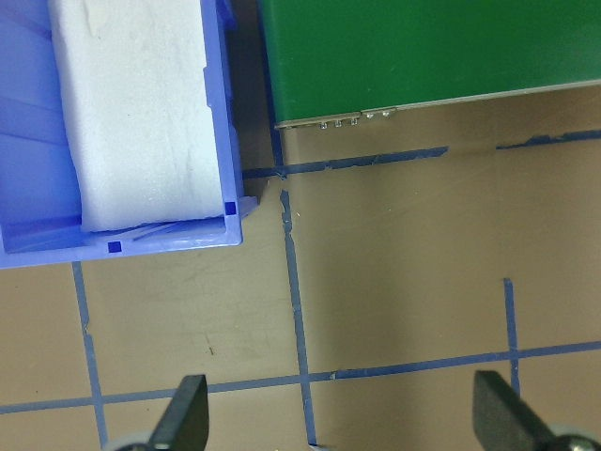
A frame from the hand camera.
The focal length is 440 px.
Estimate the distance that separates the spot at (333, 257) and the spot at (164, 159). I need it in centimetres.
It comes to 20.8cm.
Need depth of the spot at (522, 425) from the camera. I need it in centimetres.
Estimated at 11.1cm.
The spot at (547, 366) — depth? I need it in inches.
It's 19.6in away.
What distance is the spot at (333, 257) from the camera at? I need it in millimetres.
486mm or so.
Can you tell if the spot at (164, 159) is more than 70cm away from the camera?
No.
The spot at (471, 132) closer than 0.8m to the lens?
Yes.
